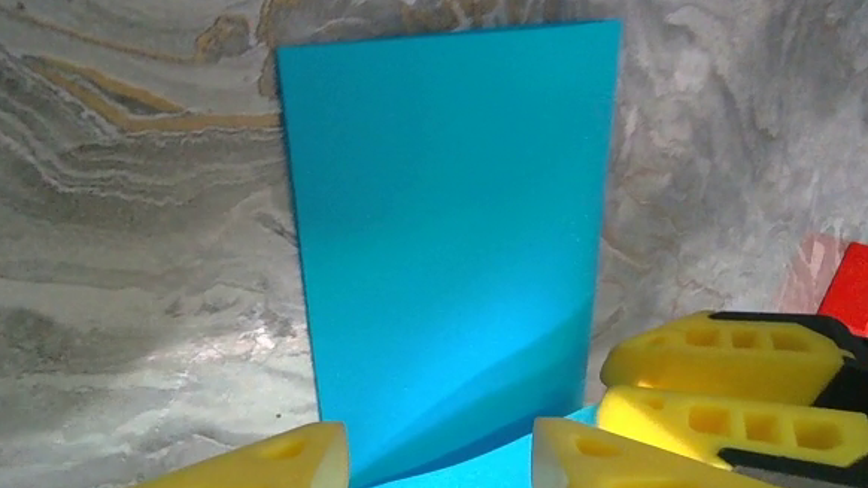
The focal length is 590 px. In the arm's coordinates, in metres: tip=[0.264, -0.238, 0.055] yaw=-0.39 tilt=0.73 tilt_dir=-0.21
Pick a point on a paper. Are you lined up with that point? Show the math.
Paper: pixel (448, 154)
Spot straight below the gripper: (303, 348)
Gap right in the picture ≈ 0.037 m
Gap up in the picture ≈ 0.037 m
Picture right, in the arm's axes = (cos(yaw), sin(yaw)) = (cos(-0.39), sin(-0.39)) = (0.925, -0.380)
Picture up, in the arm's axes = (-sin(yaw), cos(yaw)) = (0.380, 0.925)
Move = gap right × picture right + gap up × picture up = 0.037 × (0.925, -0.380) + 0.037 × (0.380, 0.925) = (0.048, 0.020) m
Target = tip + move = (0.264, -0.238) + (0.048, 0.020) = (0.312, -0.218) m
Length of the move = √(0.048² + 0.020²) = 0.052 m
Lined up (within 0.02 m)? 0.052 ≥ 0.02, so no
